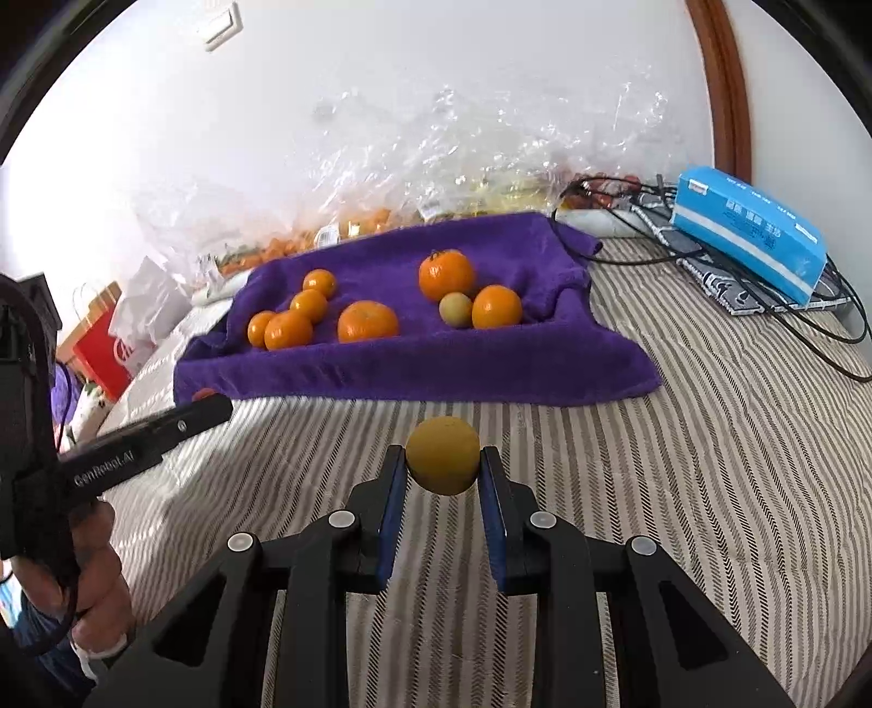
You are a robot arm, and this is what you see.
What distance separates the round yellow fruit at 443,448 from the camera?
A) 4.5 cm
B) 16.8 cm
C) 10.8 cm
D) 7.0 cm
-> C
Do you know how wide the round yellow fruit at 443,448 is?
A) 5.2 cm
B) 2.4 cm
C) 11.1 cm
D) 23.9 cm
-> B
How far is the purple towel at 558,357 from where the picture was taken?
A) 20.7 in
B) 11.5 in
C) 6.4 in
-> C
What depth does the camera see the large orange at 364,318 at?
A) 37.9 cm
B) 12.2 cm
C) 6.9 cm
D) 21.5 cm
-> D
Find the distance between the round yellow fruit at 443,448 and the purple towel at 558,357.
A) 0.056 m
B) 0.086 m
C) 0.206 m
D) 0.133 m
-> B
